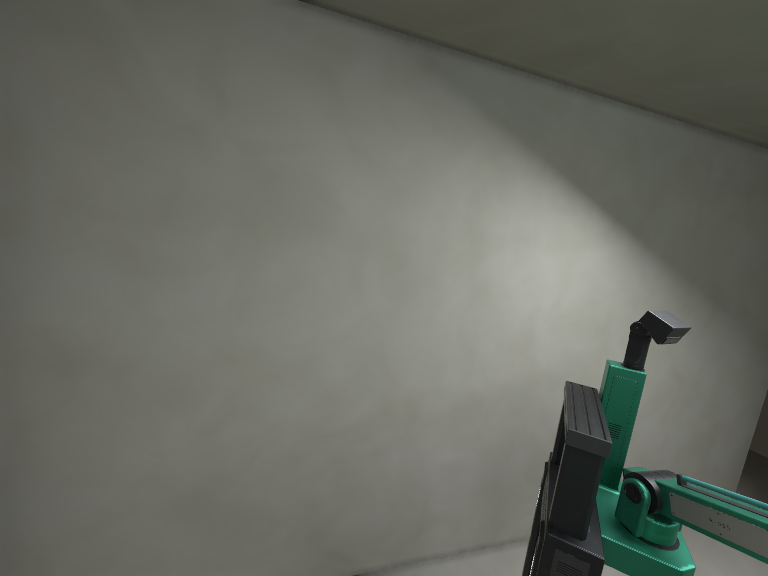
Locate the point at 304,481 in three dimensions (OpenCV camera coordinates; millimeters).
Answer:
(-375, 914, 1547)

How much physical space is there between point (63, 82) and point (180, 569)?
1.95m

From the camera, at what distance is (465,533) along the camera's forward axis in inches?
74.82

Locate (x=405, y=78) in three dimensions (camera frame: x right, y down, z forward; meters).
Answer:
(0.089, -0.862, 1.348)

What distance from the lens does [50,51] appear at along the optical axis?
102.8 cm

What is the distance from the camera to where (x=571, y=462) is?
95.5cm

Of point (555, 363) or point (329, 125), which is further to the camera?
point (555, 363)

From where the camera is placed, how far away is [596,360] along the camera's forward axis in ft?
6.40

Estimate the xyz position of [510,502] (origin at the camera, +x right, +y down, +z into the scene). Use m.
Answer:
(0.757, 1.283, 1.959)

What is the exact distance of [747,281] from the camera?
2223mm

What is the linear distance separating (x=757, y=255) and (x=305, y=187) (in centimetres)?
297.0

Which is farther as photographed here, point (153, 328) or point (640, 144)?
point (640, 144)

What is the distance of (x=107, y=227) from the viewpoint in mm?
1152

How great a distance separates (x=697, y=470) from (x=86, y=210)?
13.058 ft

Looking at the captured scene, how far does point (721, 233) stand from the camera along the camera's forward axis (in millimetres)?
2063

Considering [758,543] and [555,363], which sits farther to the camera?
[555,363]

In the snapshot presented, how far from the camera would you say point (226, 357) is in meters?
1.34

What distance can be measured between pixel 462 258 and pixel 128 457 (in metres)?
1.64

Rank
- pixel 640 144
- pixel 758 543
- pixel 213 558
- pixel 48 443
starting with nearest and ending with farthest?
pixel 758 543 < pixel 48 443 < pixel 213 558 < pixel 640 144

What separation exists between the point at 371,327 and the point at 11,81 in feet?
4.77

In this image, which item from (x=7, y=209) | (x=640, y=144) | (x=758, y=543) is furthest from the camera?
(x=640, y=144)

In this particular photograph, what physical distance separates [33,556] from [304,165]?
1.85 meters

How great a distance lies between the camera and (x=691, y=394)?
7.451 feet
